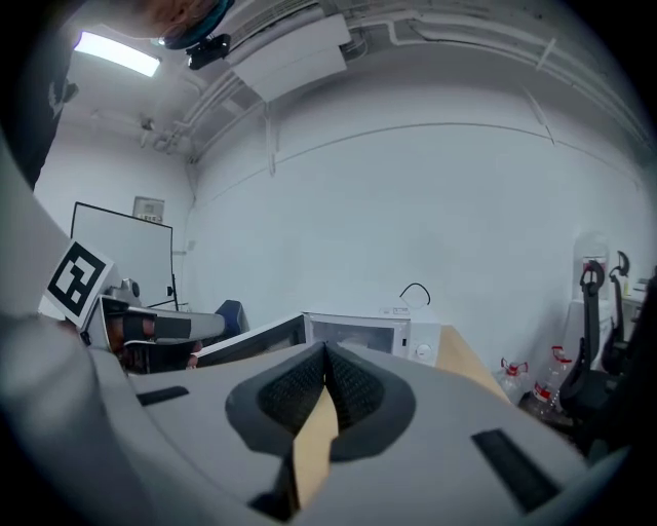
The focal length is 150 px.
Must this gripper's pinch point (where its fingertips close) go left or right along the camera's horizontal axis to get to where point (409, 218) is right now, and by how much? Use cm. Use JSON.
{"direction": "right", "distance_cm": 48.1}

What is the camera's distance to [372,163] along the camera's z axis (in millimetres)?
903

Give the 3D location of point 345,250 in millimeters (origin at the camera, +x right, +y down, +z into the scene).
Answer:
(107, -84, 987)

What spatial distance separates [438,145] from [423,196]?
40.0cm

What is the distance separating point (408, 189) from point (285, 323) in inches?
37.73

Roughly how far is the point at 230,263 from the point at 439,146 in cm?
199.9

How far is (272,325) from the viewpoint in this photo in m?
0.388

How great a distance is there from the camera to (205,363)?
0.218 meters

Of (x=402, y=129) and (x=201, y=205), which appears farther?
(x=201, y=205)

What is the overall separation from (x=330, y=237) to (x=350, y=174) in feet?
1.505

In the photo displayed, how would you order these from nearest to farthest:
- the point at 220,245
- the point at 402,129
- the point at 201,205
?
the point at 402,129
the point at 220,245
the point at 201,205

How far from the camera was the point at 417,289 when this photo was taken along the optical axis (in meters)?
0.831

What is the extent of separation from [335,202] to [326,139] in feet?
1.821

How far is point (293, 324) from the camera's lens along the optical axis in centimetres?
44.3

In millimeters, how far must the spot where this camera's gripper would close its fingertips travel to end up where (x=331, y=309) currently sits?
412

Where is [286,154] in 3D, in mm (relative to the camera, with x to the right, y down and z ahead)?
(-358, -931, 1147)

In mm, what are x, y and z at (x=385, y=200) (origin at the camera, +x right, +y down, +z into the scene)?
(349, -384, 885)

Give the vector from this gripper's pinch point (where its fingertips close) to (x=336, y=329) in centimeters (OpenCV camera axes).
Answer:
(3.1, 16.1, 37.2)

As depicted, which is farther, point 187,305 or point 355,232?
point 187,305

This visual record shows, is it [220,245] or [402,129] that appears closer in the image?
[402,129]

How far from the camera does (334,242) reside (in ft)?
3.325

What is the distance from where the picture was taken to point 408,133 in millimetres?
799

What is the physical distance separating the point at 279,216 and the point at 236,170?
35.71 inches

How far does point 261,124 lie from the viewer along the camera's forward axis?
127.1 cm

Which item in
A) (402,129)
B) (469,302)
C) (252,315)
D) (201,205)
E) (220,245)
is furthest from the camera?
(201,205)

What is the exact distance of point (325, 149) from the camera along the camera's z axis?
3.335 ft

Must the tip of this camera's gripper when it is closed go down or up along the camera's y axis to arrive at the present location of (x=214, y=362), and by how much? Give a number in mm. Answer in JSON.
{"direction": "down", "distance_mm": 142}
